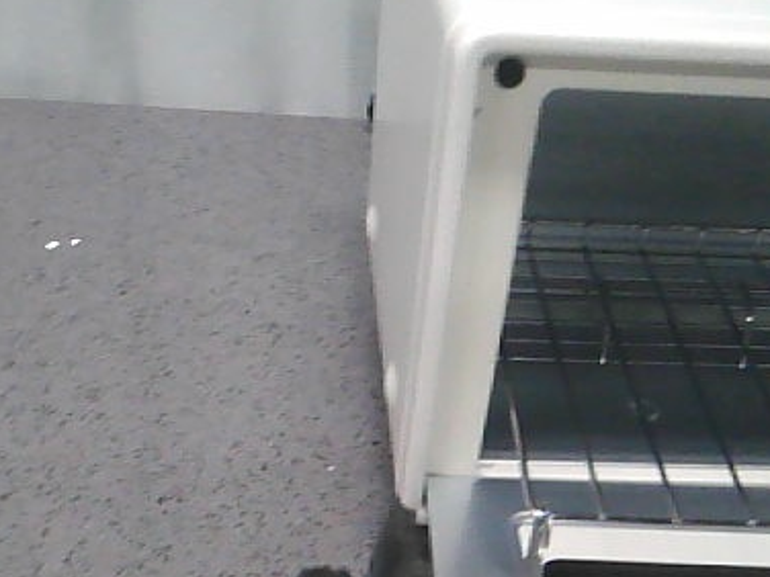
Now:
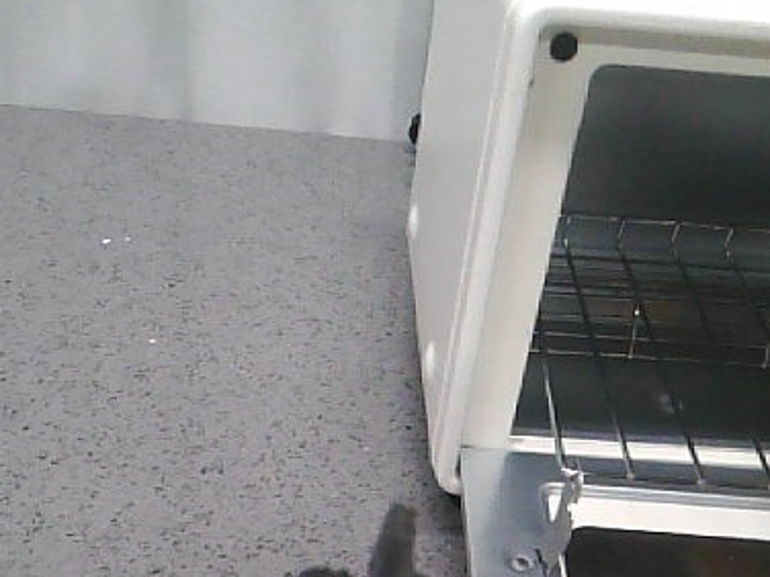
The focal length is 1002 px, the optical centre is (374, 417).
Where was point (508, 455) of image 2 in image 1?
[476, 482]
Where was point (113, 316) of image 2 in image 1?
[62, 329]
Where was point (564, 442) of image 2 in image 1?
[531, 467]
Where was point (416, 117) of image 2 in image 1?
[373, 102]
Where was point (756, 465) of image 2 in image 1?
[729, 483]
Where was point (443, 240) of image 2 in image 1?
[403, 255]
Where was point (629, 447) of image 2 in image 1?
[598, 468]
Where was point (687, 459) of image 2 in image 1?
[657, 480]
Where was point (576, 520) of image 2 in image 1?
[548, 555]
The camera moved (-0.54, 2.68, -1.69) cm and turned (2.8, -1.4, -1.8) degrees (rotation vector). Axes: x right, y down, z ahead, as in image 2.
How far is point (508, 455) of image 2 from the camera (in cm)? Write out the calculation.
Same point in image 1: (476, 482)
Lens distortion: small
Corrected for the turn = (476, 482) rotated by (-2.8, 1.4, 1.8) degrees = (498, 535)
Parallax in y = 535 - 455 = 80 px
Pixels from centre = 535 - 417 = 118 px
Depth = (focal length * move down - pixels from centre * move ahead) / parallax = (1002 * 2.68 - 118 * (-1.69)) / 80 = (2685.36 - (-199.42)) / 80 = 2884.78 / 80 = 36.1 cm
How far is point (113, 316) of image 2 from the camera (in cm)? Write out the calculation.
Same point in image 1: (62, 329)
Lens distortion: small
Corrected for the turn = (62, 329) rotated by (-2.8, 1.4, 1.8) degrees = (92, 369)
Parallax in y = 369 - 316 = 53 px
Pixels from centre = 369 - 417 = -48 px
Depth = (focal length * move down - pixels from centre * move ahead) / parallax = (1002 * 2.68 - (-48) * (-1.69)) / 53 = (2685.36 - 81.12) / 53 = 2604.24 / 53 = 49.1 cm
